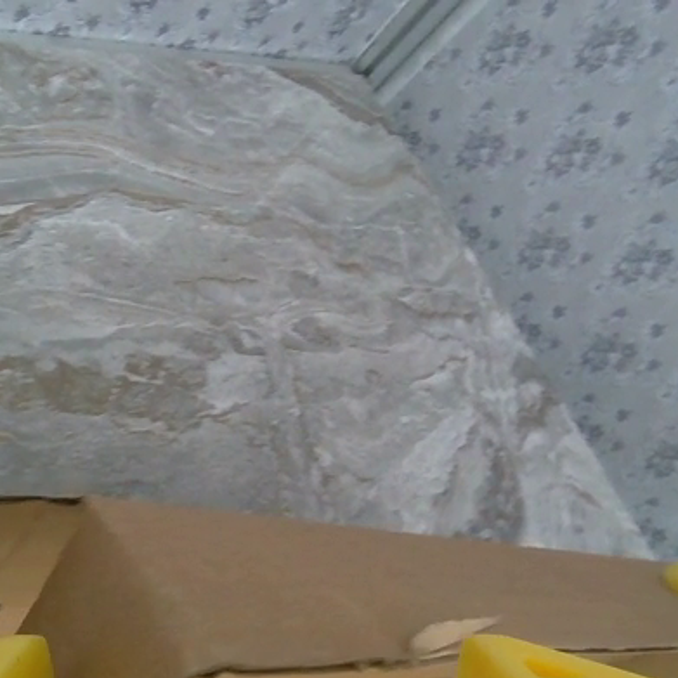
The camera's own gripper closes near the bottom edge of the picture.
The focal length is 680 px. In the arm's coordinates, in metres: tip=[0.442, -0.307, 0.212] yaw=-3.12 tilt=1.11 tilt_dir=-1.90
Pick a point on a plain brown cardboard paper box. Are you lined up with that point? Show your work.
Plain brown cardboard paper box: pixel (149, 585)
Where the gripper would land if lowered vertically: (253, 673)
Error right in the image ≈ -0.015 m
Error up in the image ≈ 0.011 m
Image right, in the arm's axes = (cos(yaw), sin(yaw)) = (cos(-3.12), sin(-3.12)) = (-1.000, -0.022)
Image up, in the arm's axes = (-sin(yaw), cos(yaw)) = (0.022, -1.000)
Move = error right * image right + error up * image up = -0.015 * (-1.000, -0.022) + 0.011 * (0.022, -1.000) = (0.015, -0.011) m
Target = tip + move = (0.442, -0.307) + (0.015, -0.011) = (0.457, -0.318) m
Distance to move = sqrt(0.015^2 + (-0.011)^2) = 0.019 m
Lined up (within 0.02 m)? 0.019 < 0.02, so yes
